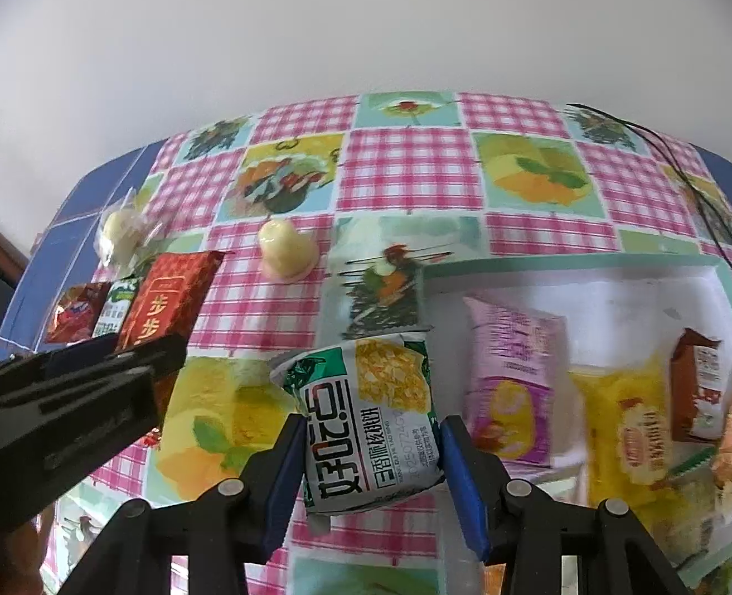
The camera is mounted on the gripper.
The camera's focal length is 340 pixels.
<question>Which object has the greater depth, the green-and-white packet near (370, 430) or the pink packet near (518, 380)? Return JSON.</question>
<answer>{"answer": "pink packet"}</answer>
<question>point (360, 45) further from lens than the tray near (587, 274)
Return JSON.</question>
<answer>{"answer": true}</answer>
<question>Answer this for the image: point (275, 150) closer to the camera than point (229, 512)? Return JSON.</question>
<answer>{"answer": false}</answer>
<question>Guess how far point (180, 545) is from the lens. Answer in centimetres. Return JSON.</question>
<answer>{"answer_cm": 6}</answer>
